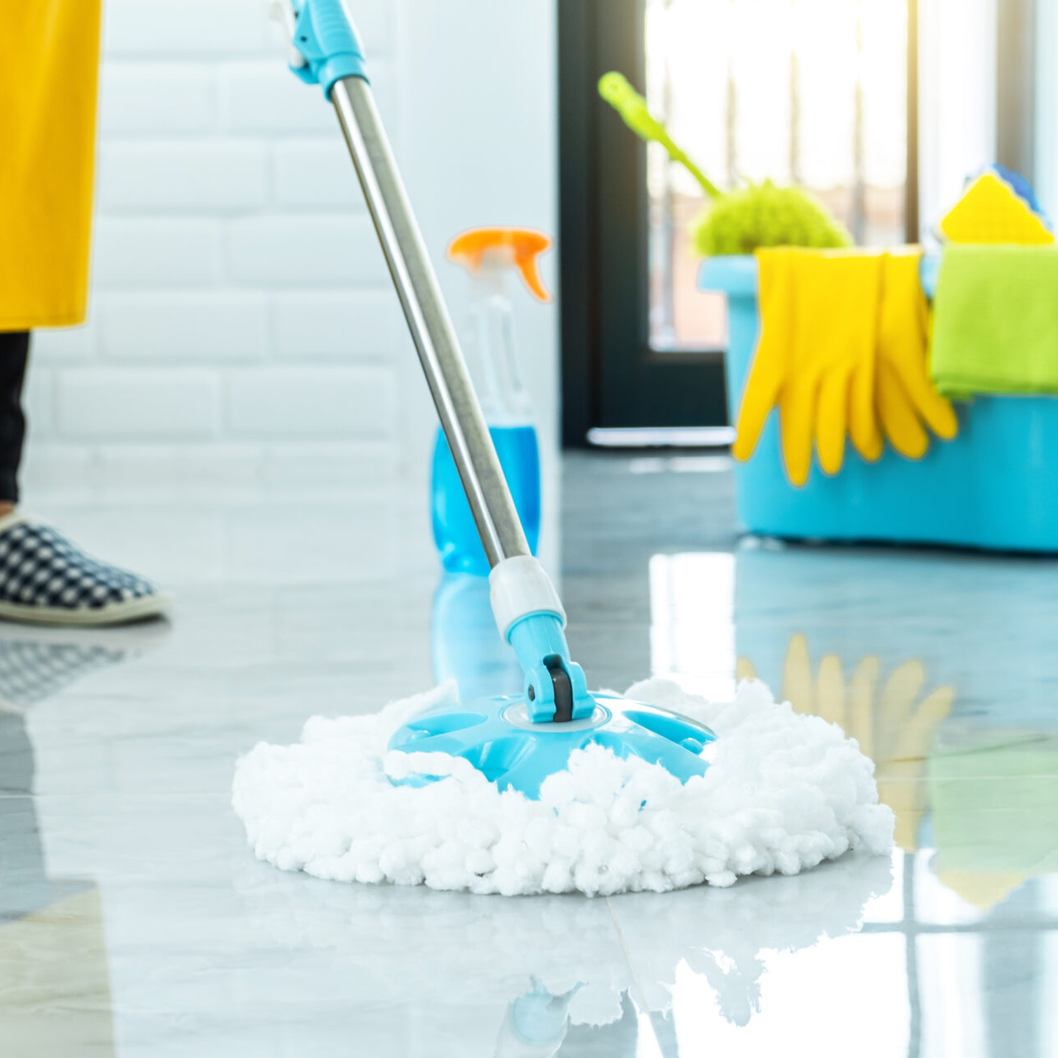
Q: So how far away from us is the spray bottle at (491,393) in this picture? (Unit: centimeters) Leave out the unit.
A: 209.9
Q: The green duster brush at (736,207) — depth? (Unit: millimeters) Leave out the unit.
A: 2278
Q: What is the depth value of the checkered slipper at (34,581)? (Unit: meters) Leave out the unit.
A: 1.931
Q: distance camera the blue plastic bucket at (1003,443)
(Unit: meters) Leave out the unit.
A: 2.151
